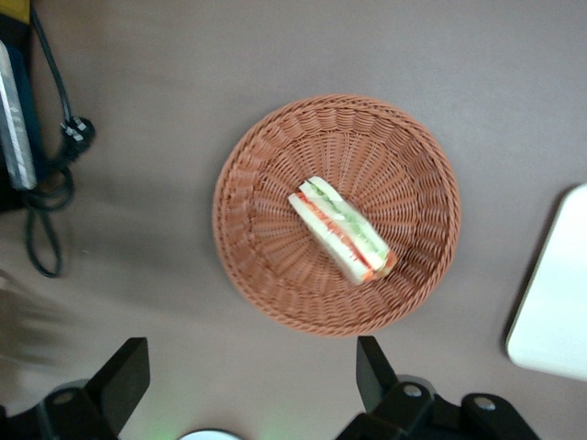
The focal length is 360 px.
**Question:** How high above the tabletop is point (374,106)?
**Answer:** It's 0.048 m up.

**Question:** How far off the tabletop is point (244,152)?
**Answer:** Its height is 0.055 m.

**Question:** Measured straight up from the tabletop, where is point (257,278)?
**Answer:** It's 0.033 m up.

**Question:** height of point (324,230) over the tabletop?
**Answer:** Its height is 0.081 m.

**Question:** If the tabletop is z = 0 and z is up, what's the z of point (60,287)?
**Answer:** It's 0.000 m up.

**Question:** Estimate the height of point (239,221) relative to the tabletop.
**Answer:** It's 0.028 m up.

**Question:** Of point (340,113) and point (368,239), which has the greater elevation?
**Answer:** It's point (368,239).

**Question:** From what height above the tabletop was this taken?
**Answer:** The camera is at 0.466 m.

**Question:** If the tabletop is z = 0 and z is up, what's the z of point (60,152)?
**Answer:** It's 0.015 m up.

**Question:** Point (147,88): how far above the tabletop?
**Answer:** It's 0.000 m up.

